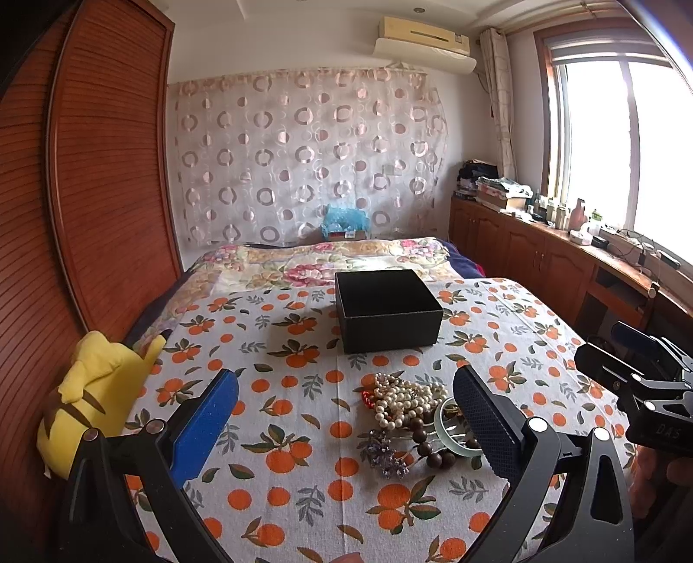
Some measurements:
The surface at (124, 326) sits 71 centimeters from the camera.
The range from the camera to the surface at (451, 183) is 212 centimeters.
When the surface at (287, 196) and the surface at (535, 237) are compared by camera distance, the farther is the surface at (287, 196).
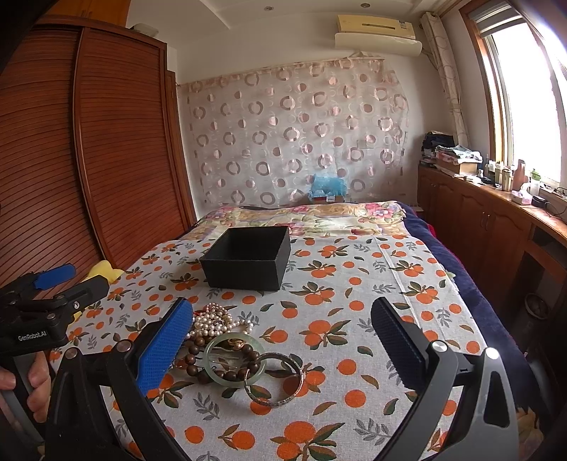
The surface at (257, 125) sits 196 centimeters from the camera.
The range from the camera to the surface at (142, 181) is 101 centimeters.
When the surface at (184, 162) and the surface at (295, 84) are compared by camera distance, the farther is the surface at (184, 162).
